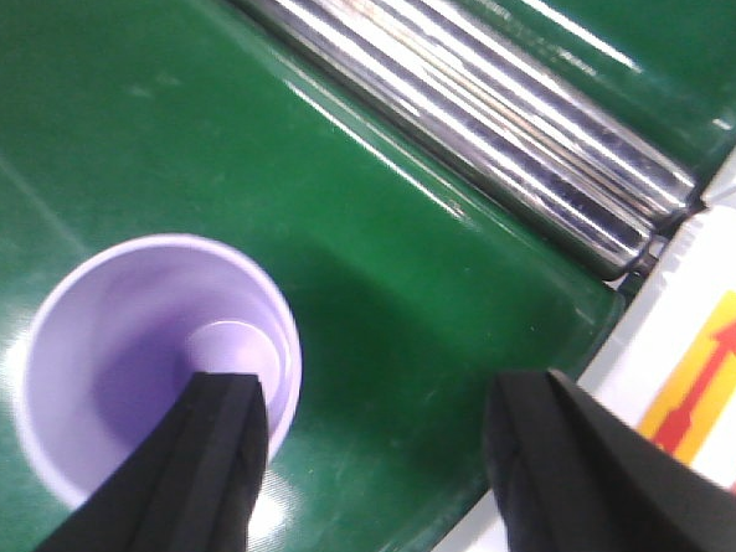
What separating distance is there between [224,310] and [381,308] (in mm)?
70

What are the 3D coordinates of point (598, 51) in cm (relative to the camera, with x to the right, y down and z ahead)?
(11.8, -11.5, 30.9)

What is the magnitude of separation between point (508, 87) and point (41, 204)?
0.743 feet

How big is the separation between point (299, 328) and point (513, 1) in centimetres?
19.8

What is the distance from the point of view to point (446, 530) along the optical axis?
257 mm

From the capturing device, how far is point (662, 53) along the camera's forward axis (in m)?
0.31

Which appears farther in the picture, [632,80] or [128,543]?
[632,80]

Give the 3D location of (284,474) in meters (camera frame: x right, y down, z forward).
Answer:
(-0.035, 0.084, 0.264)

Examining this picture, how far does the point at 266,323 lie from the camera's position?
0.26 metres

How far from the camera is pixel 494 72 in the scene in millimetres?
301

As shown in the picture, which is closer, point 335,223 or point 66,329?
point 66,329

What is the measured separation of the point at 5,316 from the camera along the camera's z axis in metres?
0.27

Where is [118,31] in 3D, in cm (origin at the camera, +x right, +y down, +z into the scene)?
(-12.0, -11.8, 29.3)

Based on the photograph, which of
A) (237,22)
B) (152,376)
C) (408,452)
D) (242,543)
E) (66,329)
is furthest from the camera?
(237,22)

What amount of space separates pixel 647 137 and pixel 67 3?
29.2 centimetres

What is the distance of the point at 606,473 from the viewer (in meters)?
0.08

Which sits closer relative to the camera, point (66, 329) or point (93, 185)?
point (66, 329)

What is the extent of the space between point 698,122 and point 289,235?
213 millimetres

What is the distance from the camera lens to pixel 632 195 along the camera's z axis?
0.30 m

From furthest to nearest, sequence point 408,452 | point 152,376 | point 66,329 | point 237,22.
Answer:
point 237,22
point 408,452
point 152,376
point 66,329

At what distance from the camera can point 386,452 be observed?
268 millimetres

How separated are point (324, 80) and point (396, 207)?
0.243 ft

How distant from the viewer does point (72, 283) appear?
17.3 centimetres
